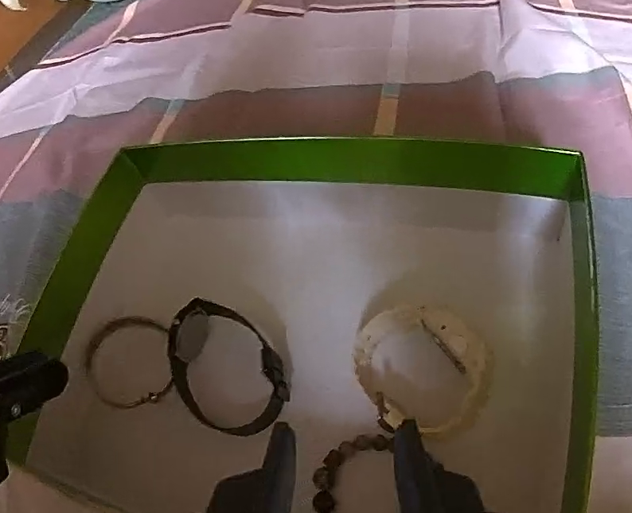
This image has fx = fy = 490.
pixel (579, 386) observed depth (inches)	6.8
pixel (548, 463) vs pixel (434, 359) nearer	pixel (548, 463)
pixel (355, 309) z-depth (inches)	10.7
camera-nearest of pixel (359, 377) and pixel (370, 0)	pixel (359, 377)
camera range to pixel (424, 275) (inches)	10.8
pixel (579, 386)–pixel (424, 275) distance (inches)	4.7
